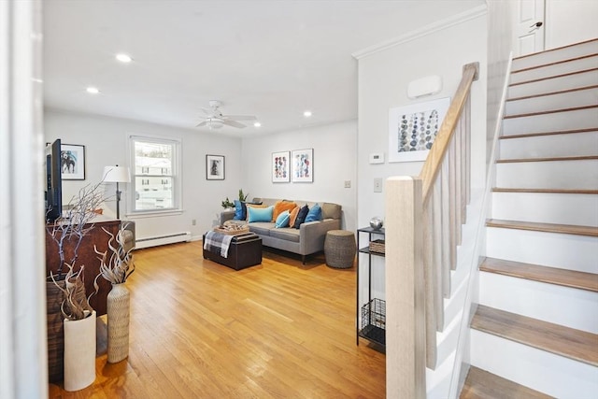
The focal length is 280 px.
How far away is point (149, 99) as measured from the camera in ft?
12.3

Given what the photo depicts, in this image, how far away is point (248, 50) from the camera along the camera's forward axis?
7.84 feet

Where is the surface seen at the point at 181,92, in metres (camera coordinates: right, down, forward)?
(-1.44, -1.31, 3.48)

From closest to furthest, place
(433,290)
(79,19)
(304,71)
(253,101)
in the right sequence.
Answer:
1. (433,290)
2. (79,19)
3. (304,71)
4. (253,101)

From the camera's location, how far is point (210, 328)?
239 cm

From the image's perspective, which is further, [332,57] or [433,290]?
[332,57]

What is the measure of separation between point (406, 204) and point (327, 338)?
176 cm

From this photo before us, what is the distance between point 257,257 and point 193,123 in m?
2.76

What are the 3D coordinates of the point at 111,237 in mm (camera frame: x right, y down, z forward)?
(-1504, 308, 2275)

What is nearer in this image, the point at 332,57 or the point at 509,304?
the point at 509,304

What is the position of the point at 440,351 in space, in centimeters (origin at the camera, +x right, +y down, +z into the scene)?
(57, 62, 115)

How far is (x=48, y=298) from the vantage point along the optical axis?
69.0 inches

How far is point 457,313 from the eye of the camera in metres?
1.25

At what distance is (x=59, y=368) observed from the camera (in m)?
1.81

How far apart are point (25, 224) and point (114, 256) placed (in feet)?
8.18

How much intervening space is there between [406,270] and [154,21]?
2254 mm

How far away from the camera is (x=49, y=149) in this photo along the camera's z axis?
2314 millimetres

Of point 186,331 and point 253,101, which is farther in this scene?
point 253,101

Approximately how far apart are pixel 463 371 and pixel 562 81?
2650mm

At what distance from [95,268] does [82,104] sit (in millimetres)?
2884

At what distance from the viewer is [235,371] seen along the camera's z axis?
73.7 inches

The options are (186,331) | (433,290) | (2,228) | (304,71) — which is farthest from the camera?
(304,71)

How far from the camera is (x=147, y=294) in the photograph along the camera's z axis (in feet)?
10.2
